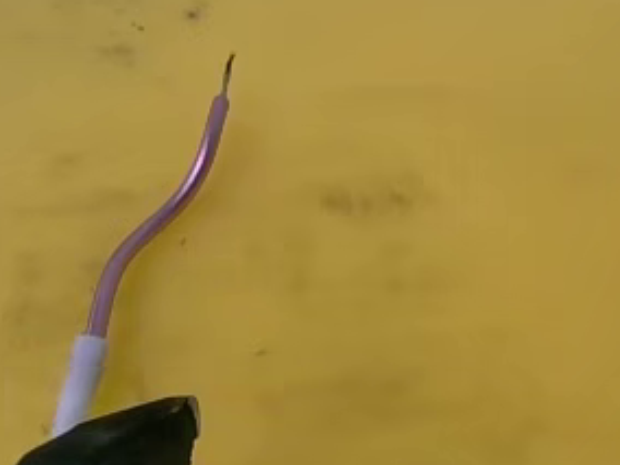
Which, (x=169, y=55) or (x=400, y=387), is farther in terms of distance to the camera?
(x=169, y=55)

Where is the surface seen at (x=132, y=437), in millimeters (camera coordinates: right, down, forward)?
(-18, 21, 86)

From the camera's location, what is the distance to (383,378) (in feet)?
0.445

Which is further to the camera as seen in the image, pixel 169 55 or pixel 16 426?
pixel 169 55

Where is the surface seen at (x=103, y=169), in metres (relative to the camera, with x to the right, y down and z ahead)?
(-0.038, -0.011, 0.168)

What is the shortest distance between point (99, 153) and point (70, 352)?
0.153 feet

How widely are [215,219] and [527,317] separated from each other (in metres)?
0.058

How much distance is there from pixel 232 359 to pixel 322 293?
19 millimetres

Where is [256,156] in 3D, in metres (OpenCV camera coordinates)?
(-0.010, -0.014, 0.167)

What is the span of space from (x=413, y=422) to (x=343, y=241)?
38 millimetres

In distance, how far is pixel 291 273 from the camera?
5.90 inches

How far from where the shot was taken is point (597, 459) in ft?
0.407

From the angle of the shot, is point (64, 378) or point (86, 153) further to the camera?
point (86, 153)

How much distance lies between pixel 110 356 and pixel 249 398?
2.4 centimetres

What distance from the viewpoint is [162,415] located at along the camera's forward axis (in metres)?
0.094

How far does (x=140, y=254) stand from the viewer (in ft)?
0.507

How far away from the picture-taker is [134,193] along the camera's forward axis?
163mm

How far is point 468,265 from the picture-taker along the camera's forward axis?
149 mm

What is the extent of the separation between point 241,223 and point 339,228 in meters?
0.018

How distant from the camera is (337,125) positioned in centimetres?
17.1

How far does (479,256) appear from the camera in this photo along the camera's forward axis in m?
0.150
